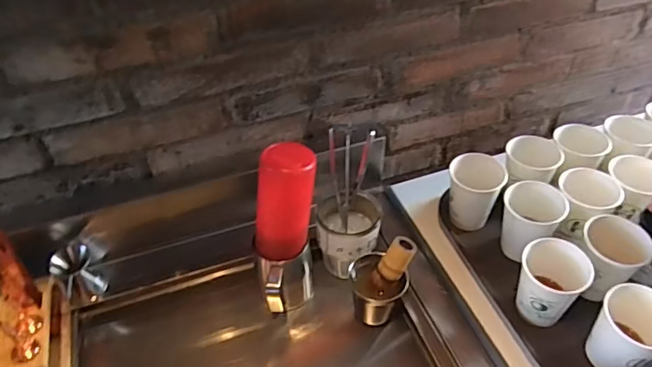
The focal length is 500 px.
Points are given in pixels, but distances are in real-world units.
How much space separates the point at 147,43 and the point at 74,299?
357mm

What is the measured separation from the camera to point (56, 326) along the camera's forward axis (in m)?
0.615

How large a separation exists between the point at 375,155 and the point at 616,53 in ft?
1.580

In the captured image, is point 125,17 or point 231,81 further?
point 231,81

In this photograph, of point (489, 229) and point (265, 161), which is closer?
point (265, 161)

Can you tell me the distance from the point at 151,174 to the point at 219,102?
0.477ft

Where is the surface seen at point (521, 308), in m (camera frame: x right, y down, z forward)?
(0.241, 0.153, 0.615)

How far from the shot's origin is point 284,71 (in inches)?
26.44

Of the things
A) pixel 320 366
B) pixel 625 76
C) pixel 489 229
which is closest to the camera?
pixel 320 366

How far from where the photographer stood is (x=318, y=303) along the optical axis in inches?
27.81

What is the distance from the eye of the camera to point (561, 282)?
607mm

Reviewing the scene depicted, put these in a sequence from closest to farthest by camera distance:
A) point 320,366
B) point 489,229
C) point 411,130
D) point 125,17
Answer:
1. point 125,17
2. point 320,366
3. point 489,229
4. point 411,130

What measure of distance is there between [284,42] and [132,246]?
0.384 metres

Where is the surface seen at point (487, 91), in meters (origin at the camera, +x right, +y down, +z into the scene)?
(0.267, -0.152, 0.825)

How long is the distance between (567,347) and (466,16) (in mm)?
456

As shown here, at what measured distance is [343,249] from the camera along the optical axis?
26.07 inches

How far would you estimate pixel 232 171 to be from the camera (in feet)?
2.465

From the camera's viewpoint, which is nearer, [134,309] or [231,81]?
[231,81]

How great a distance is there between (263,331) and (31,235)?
33.3 centimetres

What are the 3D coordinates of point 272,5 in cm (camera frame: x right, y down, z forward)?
(-6.4, -21.5, 60.4)

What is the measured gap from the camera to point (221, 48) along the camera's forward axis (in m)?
0.617

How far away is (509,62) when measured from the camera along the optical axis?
2.623ft

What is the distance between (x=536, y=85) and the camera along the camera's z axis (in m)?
0.857
